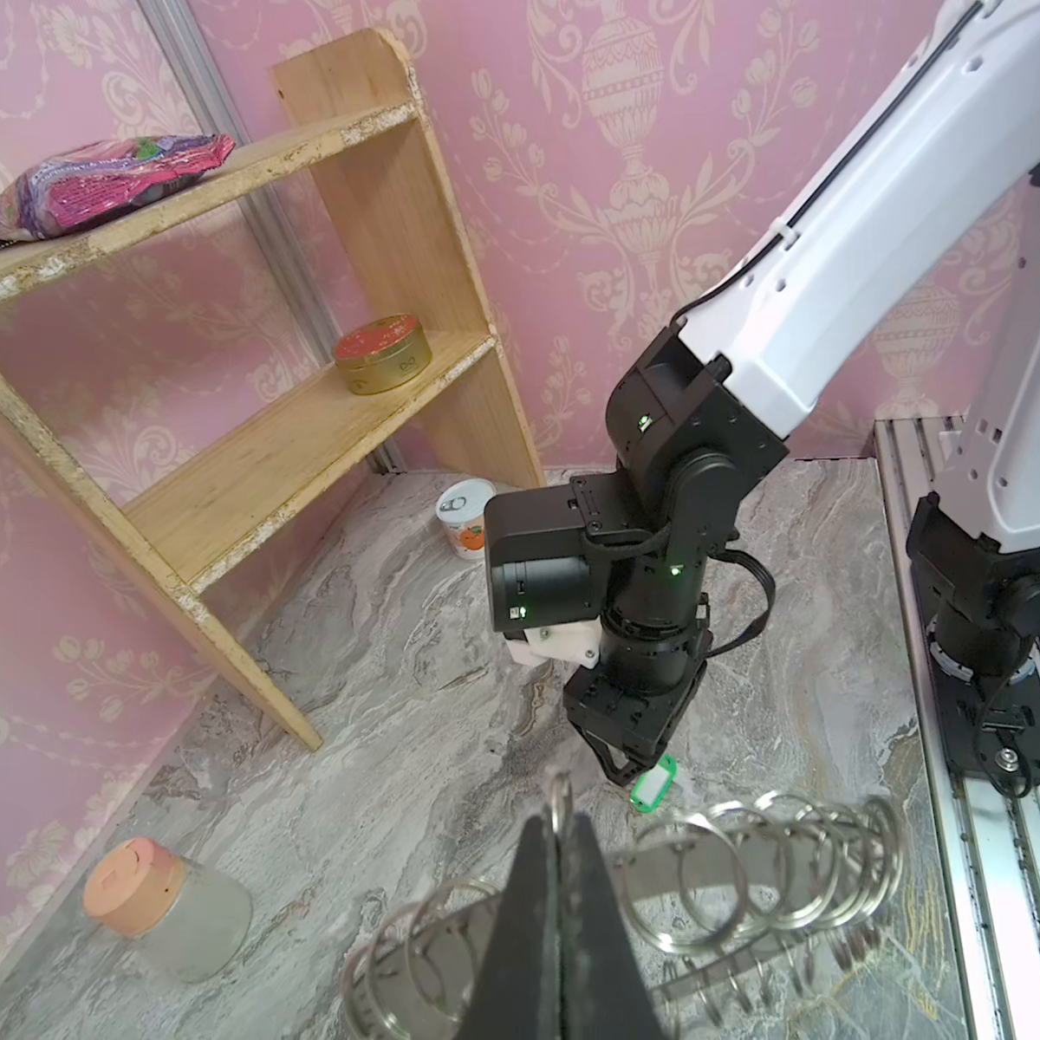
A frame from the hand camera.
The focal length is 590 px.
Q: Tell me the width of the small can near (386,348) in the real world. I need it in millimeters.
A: I'd say 92 millimetres.
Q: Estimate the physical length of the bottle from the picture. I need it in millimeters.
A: I'd say 121 millimetres.
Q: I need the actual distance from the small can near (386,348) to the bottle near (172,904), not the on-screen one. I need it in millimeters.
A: Looks like 460 millimetres.
